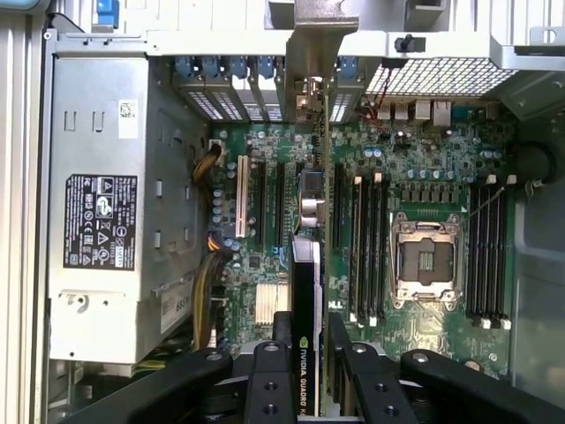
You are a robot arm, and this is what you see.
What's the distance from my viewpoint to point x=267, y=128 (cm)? approx. 37.4 centimeters
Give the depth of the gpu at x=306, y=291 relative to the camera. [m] approx. 0.133 meters
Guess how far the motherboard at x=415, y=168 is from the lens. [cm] approx. 36.7 centimeters
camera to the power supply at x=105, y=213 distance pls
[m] approx. 0.236 meters
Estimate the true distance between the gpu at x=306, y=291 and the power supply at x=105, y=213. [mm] approx. 169 millimeters
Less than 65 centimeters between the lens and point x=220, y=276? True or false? true
